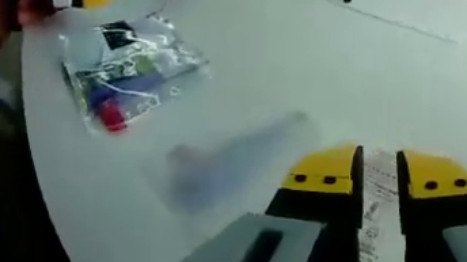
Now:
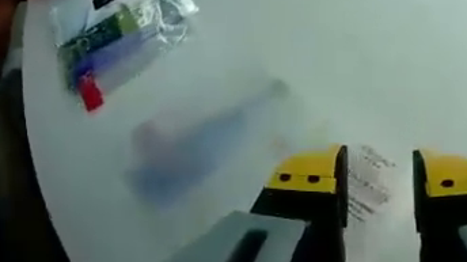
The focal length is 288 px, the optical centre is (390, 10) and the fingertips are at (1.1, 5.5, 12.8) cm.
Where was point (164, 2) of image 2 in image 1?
[179, 52]
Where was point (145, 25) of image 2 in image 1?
[163, 68]
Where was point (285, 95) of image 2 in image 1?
[305, 122]
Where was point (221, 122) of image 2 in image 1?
[251, 142]
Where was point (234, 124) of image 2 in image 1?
[263, 142]
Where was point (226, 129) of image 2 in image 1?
[256, 147]
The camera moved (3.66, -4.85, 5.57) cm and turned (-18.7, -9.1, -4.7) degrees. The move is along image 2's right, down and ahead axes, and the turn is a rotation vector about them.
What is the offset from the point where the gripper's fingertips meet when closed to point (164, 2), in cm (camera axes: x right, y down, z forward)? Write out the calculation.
Match in image 1: (179, 52)
Lens distortion: too large to triangulate
Depth ≈ 21.3 cm
Right of the camera ≈ -21.7 cm
Down from the camera ≈ -0.8 cm
Offset = (right, down, depth) - fingertips = (-21.7, -0.8, 21.3) - (1.1, 5.5, 12.8) = (-22.8, -6.3, 8.5) cm
Between the fingers? no
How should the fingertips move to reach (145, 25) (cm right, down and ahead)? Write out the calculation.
Match in image 1: (163, 68)
Lens distortion: too large to triangulate
Depth ≈ 18.6 cm
Right of the camera ≈ -21.8 cm
Down from the camera ≈ 1.3 cm
Offset = (right, down, depth) - fingertips = (-21.8, 1.3, 18.6) - (1.1, 5.5, 12.8) = (-22.9, -4.2, 5.8) cm
Between the fingers? no
